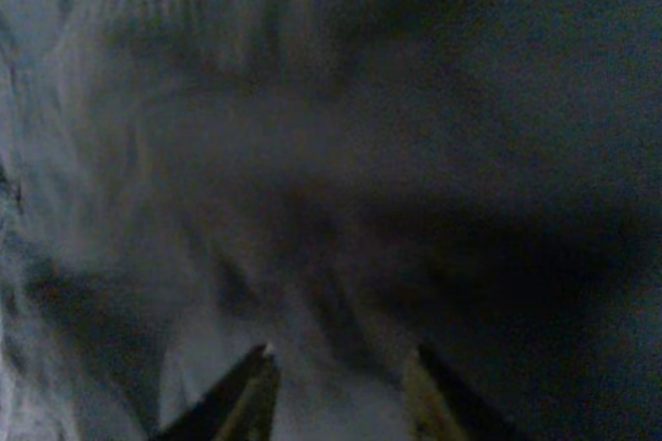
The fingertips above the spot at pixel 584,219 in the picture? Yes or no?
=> no
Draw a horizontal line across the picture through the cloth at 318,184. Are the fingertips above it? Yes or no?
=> no
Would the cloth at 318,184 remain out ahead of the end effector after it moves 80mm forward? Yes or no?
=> no
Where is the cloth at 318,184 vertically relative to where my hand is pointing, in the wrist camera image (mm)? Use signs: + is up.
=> 29
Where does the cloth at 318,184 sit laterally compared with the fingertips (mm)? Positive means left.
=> 7
